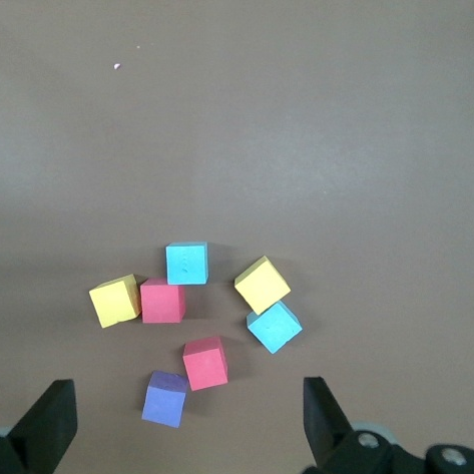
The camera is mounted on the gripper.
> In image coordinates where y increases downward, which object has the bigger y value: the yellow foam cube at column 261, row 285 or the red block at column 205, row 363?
the red block
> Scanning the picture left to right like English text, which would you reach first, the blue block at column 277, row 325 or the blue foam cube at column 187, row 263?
the blue foam cube
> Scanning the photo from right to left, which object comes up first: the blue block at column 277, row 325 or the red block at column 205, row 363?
the blue block
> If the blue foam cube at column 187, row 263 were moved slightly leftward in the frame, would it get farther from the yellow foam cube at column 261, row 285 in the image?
yes
